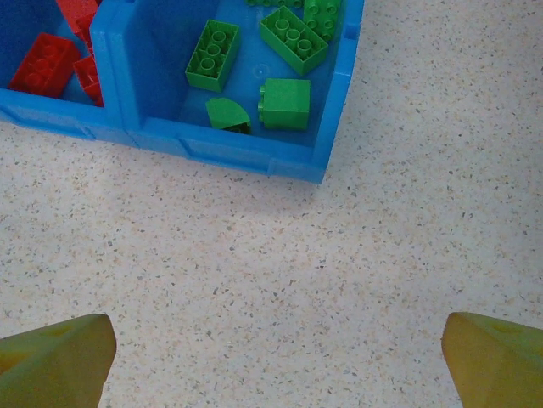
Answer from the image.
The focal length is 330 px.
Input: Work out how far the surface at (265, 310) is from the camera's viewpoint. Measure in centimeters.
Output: Approximately 26.1 cm.
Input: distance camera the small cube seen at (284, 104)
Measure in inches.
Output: Maybe 10.7 in.
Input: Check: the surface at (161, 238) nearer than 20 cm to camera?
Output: no
